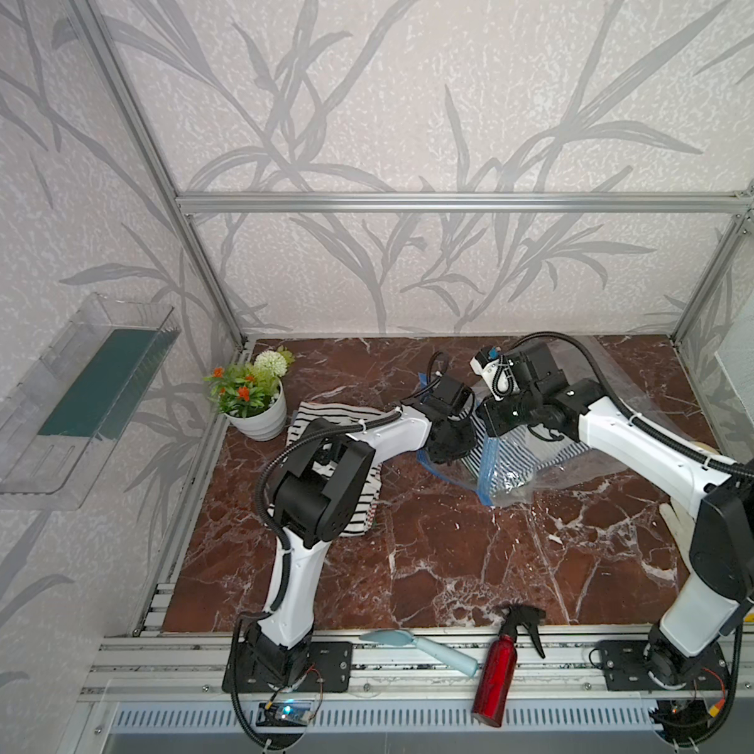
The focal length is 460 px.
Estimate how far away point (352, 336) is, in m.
1.239
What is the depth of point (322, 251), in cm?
107.6
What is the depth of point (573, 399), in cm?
62.6
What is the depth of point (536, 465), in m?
0.968
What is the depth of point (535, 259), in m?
1.101
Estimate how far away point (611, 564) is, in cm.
86.2
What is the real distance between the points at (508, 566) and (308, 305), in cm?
78.9
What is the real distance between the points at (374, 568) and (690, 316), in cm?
98.2
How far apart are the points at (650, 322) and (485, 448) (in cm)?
68.8
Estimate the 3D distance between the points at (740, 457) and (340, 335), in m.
1.019
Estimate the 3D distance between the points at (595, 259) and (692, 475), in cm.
72.8
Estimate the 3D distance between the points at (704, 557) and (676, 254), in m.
0.817
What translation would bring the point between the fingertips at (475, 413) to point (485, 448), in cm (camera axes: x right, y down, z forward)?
1.6, 6.1, -2.8
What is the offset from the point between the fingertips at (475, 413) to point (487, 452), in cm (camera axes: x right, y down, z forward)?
1.9, 6.7, -3.2
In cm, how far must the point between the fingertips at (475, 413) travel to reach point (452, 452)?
9.2
